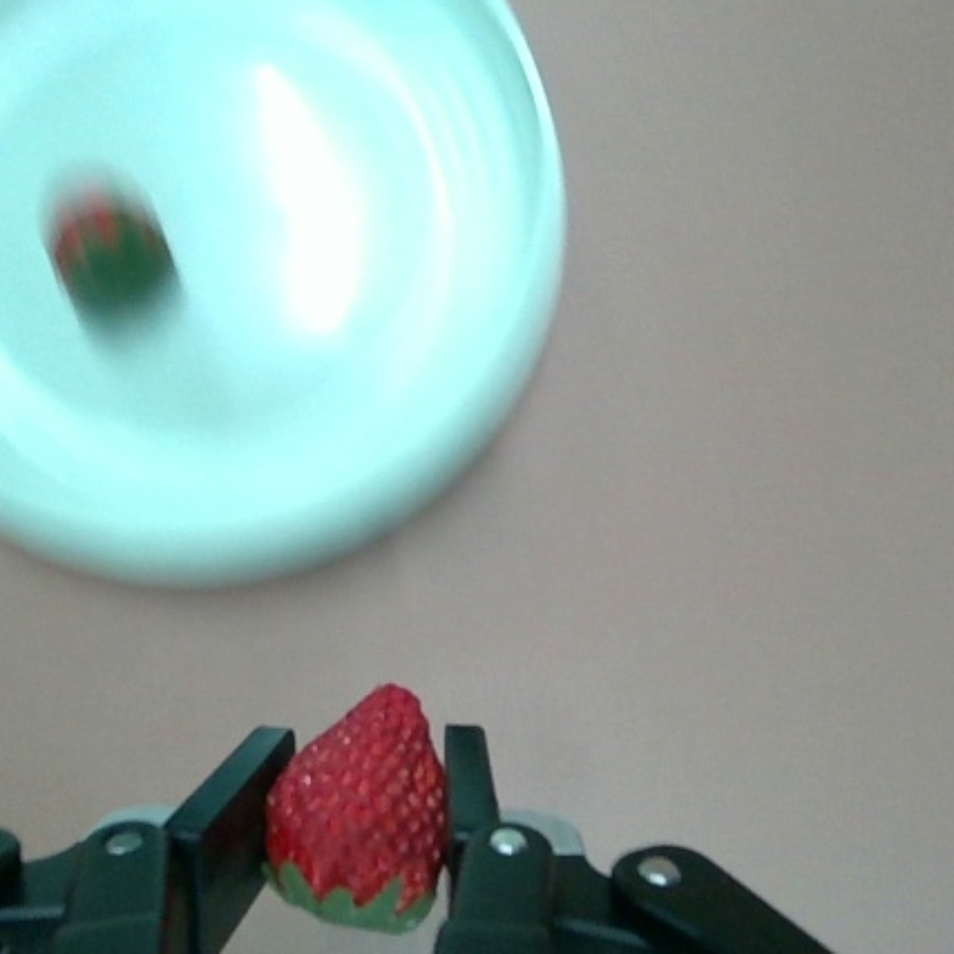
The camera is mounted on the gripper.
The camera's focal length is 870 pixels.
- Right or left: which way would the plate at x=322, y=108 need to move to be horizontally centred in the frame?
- Right
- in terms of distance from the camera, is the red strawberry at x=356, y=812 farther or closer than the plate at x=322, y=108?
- Closer
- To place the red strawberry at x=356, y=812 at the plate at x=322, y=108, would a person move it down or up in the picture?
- Up
